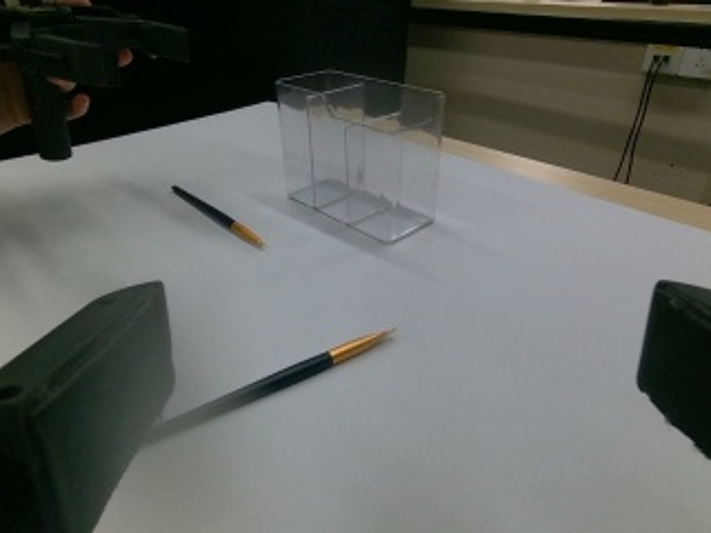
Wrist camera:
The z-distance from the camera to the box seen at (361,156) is 34 cm.
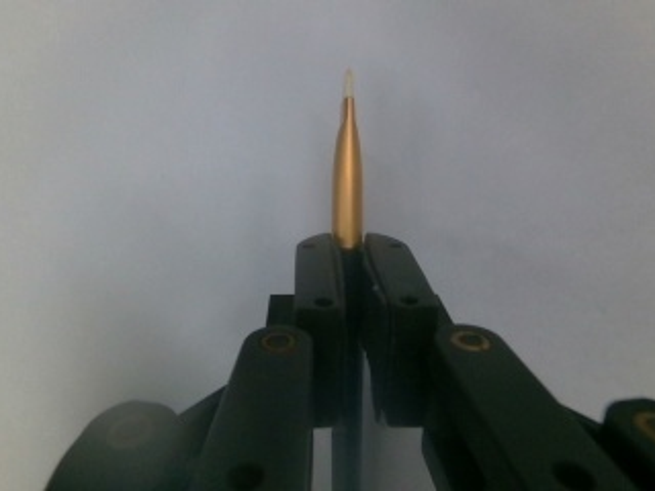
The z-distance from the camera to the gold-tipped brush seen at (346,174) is 9 cm.
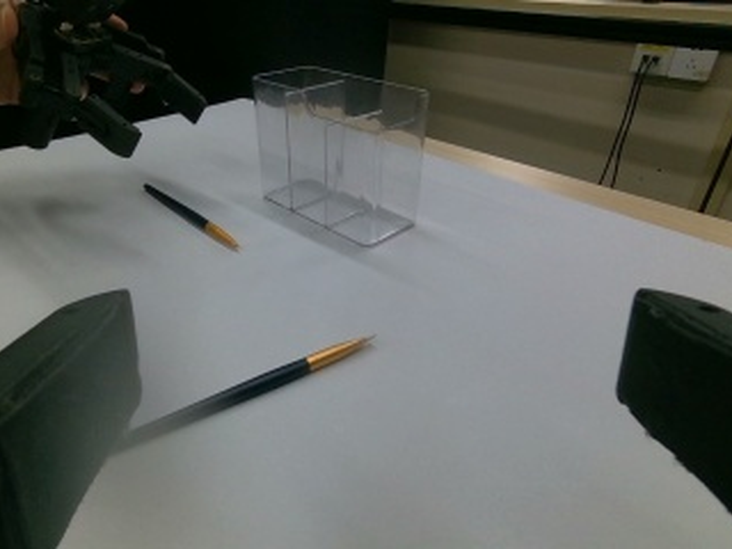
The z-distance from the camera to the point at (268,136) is 38 cm.
